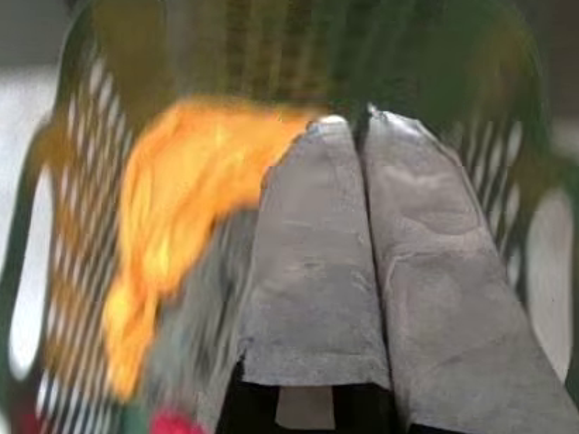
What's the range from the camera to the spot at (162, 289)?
633 mm
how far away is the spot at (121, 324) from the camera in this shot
638 mm
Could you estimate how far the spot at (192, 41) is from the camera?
599 mm
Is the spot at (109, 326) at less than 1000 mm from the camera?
yes
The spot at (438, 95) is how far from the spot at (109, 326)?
279 mm
